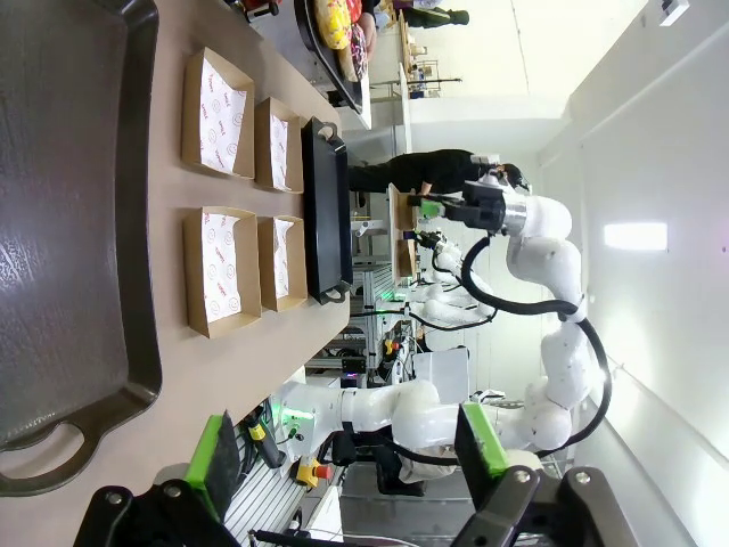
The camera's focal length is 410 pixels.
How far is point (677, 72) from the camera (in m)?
1.811
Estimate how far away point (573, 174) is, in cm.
379.7
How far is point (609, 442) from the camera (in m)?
2.834
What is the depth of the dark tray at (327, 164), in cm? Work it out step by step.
True size ≈ 41.6 cm
Edges: (323, 123), (330, 300)
Apparent size = √((330 − 323)² + (300 − 123)²) = 177 px
Depth = focal length × true size ÷ apparent size = 410 × 41.6 ÷ 177 = 96.4 cm
